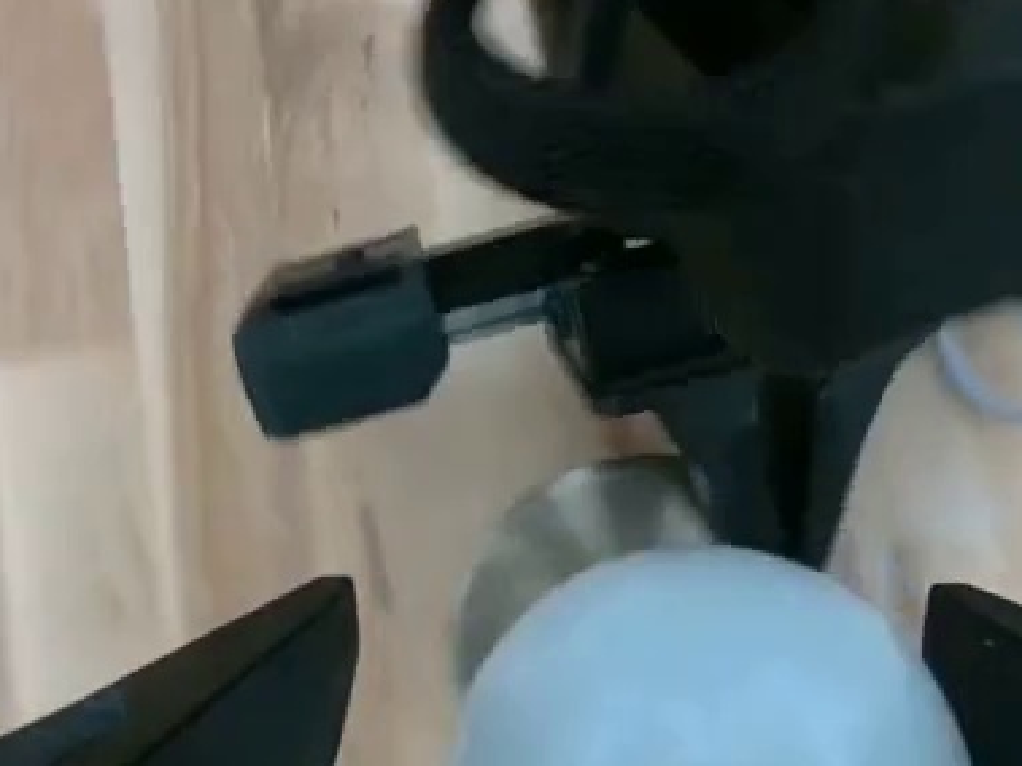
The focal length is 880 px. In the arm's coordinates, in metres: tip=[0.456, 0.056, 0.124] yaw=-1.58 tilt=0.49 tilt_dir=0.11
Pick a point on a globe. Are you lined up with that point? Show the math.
Globe: at (707, 737)
Going straight down, the gripper lands at: (651, 608)
Gap right in the image ≈ 0.005 m
Gap up in the image ≈ -0.012 m
Image right, in the arm's axes = (cos(yaw), sin(yaw)) = (cos(-1.58), sin(-1.58)) = (-0.009, -1.000)
Image up, in the arm's axes = (-sin(yaw), cos(yaw)) = (1.000, -0.009)
Move = gap right × image right + gap up × image up = 0.005 × (-0.009, -1.000) + (-0.012) × (1.000, -0.009) = (-0.012, -0.005) m
Goal = tip + move = (0.456, 0.056) + (-0.012, -0.005) = (0.444, 0.051) m
Distance to move = √((-0.012)² + (-0.005)²) = 0.013 m
Lined up (within 0.02 m)? 0.013 < 0.02, so yes
